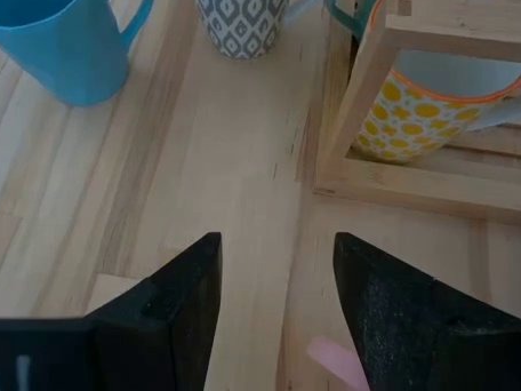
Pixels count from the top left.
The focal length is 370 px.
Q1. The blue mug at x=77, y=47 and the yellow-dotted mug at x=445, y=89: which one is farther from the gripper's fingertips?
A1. The blue mug

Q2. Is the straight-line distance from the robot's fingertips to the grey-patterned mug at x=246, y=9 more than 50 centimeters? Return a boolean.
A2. False

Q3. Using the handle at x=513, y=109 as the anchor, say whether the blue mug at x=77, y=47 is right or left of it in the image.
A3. Left

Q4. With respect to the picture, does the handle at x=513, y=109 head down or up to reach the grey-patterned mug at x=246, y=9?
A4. Up

